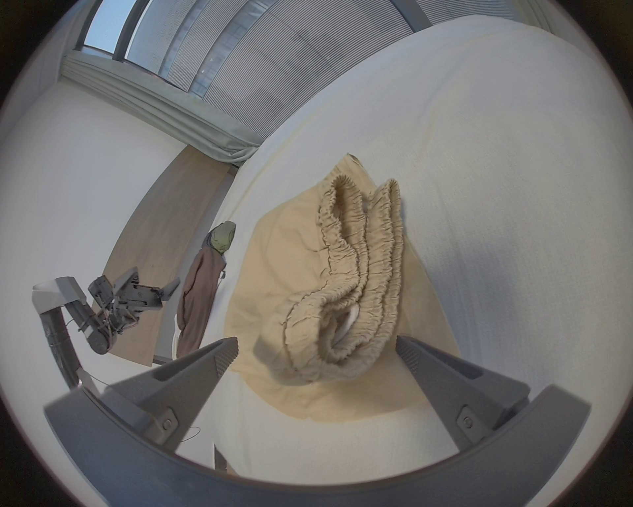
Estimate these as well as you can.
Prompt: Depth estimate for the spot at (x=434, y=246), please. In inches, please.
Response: 4.2 in

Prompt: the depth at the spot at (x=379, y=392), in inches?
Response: 3.6 in

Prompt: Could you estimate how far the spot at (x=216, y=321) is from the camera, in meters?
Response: 0.343 m

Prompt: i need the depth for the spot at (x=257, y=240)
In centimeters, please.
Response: 24.7 cm

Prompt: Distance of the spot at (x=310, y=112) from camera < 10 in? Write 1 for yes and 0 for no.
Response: 0

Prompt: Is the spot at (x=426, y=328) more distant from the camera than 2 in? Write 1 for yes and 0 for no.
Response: 1

